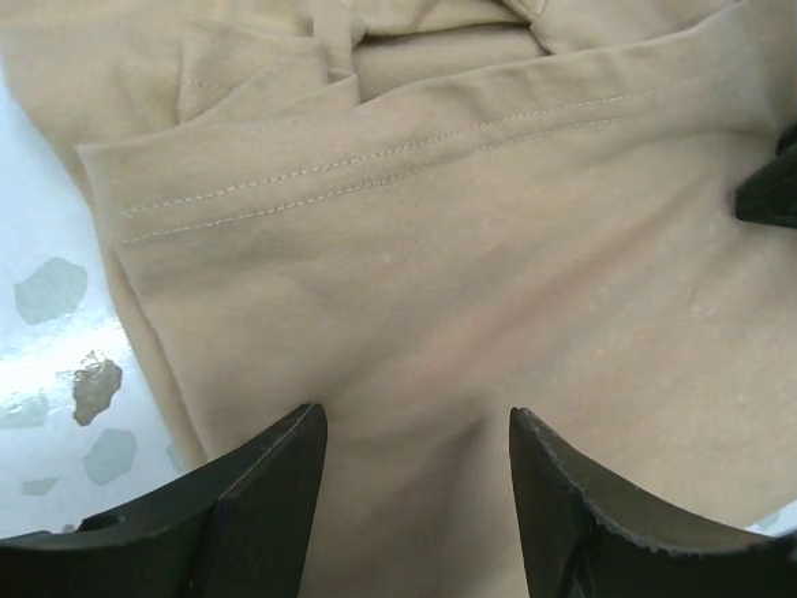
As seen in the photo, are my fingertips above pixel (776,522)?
Yes.
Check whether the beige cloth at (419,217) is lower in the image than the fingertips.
No.
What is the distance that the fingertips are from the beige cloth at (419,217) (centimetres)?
The distance from the fingertips to the beige cloth is 5.9 centimeters.
